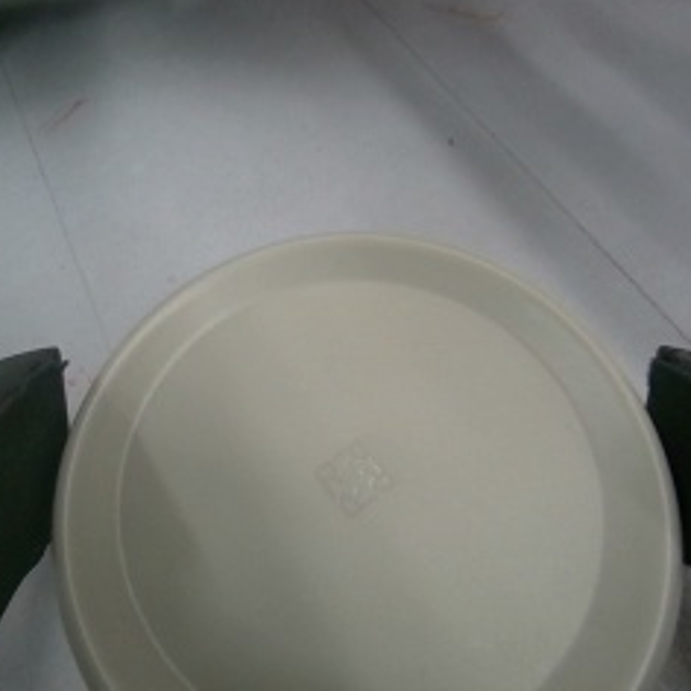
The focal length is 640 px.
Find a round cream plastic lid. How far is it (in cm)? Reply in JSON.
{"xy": [367, 508], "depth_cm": 7.5}
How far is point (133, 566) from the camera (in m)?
0.072
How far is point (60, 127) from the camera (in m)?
0.151
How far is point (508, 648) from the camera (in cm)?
6.7
